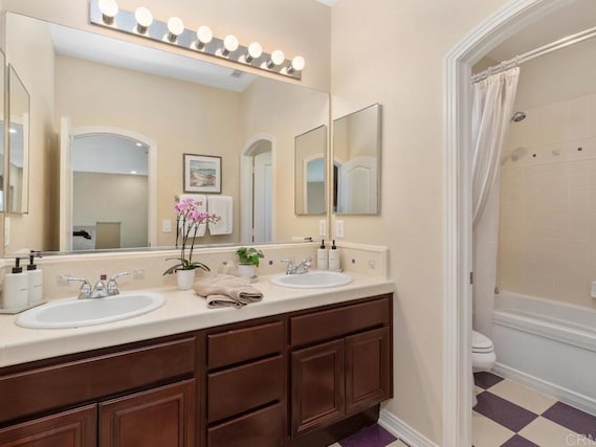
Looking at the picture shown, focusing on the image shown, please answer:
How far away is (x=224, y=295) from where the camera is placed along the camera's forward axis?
1.33 metres

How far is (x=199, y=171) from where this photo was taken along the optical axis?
1.82 meters

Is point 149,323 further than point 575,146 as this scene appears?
No

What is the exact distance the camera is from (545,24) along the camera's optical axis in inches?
93.0

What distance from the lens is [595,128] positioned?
2.47 metres

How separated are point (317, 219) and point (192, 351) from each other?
4.53 ft

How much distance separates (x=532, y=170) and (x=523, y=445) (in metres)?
2.23

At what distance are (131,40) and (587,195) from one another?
3.44m

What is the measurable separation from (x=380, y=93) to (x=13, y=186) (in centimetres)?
199

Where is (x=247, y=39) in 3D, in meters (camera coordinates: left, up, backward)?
(0.34, 1.23, -1.99)

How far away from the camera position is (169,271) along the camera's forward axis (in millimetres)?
1589

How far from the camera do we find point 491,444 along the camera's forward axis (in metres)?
1.69

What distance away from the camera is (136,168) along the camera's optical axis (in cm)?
162

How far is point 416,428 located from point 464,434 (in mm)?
256

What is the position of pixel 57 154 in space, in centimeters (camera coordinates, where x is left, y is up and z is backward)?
(120, 34, -144)

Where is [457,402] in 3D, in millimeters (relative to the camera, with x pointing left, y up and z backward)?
(-783, -886, -1523)

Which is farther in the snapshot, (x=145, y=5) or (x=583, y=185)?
(x=583, y=185)

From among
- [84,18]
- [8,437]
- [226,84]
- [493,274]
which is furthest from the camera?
[493,274]

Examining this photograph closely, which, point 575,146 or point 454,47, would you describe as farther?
point 575,146

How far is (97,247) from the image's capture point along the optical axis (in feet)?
4.92

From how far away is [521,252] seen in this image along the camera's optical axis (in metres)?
2.90

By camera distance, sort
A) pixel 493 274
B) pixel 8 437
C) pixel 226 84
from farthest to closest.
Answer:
pixel 493 274, pixel 226 84, pixel 8 437

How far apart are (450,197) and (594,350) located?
5.12 feet
